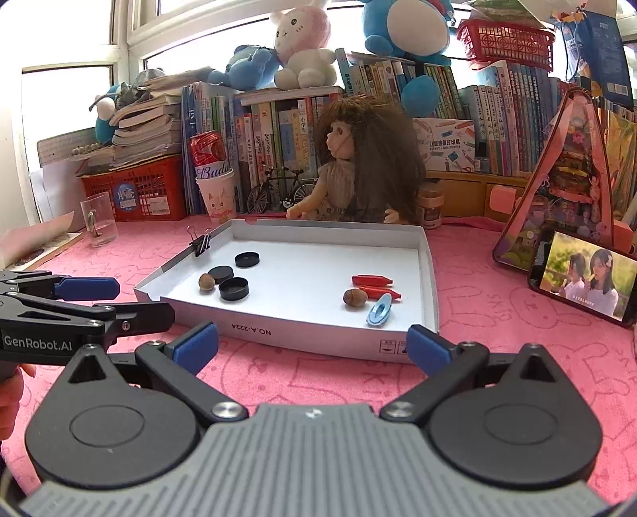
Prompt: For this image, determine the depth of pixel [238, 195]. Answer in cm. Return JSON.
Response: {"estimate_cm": 62.3}

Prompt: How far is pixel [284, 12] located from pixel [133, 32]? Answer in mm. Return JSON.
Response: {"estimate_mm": 554}

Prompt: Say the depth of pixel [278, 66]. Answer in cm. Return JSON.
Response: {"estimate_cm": 60.2}

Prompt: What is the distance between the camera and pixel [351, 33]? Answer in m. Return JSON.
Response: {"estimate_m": 0.563}

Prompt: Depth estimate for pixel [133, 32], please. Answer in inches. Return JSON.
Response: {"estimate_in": 25.6}

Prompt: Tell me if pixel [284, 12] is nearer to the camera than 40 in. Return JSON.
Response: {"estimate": true}

